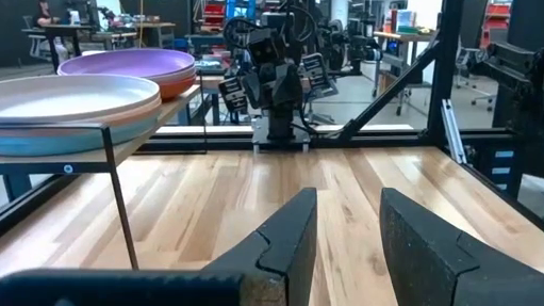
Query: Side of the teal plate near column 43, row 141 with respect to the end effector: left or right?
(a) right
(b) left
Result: b
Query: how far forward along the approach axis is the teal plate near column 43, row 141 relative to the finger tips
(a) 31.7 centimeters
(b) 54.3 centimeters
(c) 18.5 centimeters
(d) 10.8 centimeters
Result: c
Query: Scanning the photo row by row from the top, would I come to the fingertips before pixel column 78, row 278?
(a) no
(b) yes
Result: b
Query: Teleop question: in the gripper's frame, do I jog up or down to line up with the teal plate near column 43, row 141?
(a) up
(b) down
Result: b
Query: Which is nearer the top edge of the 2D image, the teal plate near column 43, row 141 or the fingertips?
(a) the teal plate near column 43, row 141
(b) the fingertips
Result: a
